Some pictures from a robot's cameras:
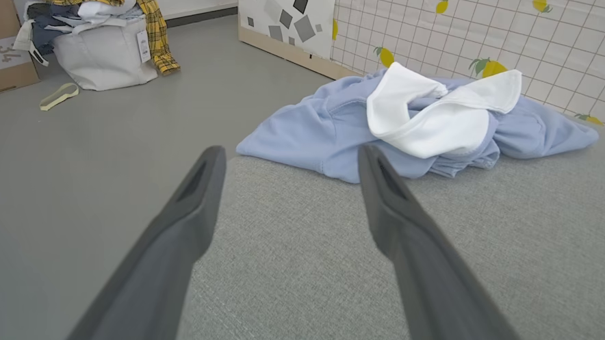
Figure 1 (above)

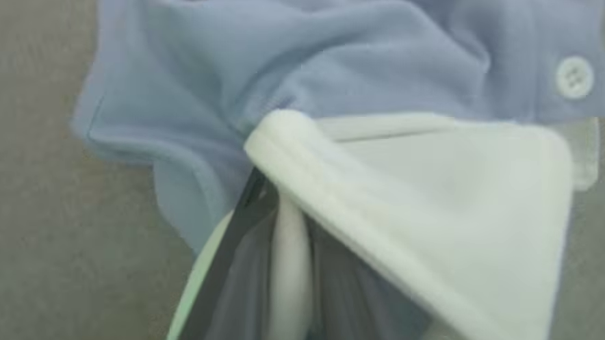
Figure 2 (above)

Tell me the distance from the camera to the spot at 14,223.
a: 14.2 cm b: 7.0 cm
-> a
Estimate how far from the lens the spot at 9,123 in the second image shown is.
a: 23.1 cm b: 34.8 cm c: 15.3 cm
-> c
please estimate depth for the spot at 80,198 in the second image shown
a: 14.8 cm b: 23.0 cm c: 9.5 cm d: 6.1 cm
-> a
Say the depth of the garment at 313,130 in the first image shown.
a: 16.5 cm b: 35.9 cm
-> b
